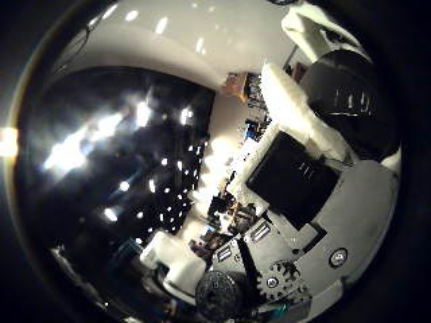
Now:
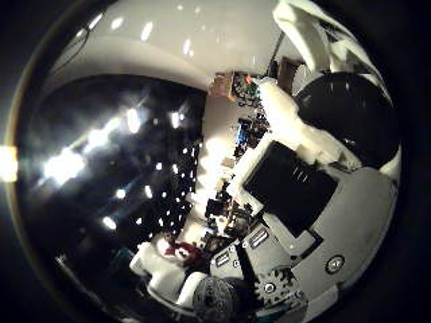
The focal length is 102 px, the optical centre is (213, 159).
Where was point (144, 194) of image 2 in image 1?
[148, 189]
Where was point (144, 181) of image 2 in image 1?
[148, 176]
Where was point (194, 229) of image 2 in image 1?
[194, 227]
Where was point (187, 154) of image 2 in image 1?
[193, 152]
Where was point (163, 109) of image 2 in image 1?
[172, 106]
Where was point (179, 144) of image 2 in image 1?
[185, 142]
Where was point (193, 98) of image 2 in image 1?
[202, 97]
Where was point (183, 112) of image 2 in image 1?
[192, 110]
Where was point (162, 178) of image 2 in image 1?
[166, 174]
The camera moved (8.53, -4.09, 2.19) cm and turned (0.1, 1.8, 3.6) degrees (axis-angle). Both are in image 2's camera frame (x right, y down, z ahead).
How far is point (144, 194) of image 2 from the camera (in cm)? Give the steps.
Same point in image 1: (148, 189)
Lens distortion: too large to triangulate
Estimated depth ≈ 372.7 cm
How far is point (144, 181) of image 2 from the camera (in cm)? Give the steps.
Same point in image 1: (148, 176)
Lens distortion: too large to triangulate
Estimated depth ≈ 360.3 cm
